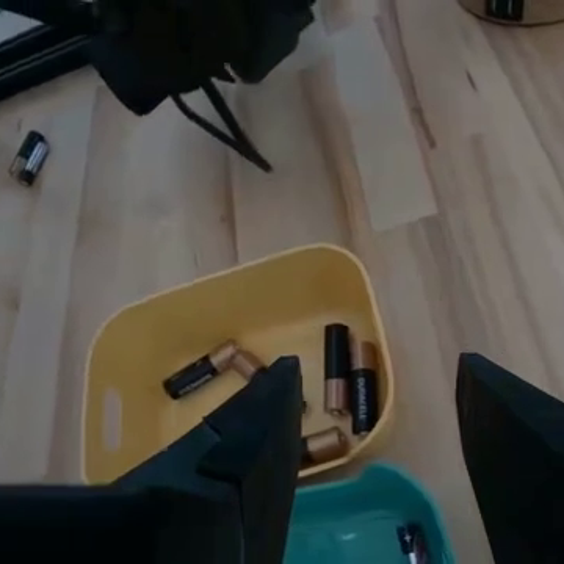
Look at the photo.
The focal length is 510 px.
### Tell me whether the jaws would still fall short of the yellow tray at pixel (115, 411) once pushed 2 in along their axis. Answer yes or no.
yes

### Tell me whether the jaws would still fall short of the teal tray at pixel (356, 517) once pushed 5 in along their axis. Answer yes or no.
no

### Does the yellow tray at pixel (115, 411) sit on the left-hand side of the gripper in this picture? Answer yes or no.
yes

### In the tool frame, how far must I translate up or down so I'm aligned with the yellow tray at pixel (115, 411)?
down: 4.0 in

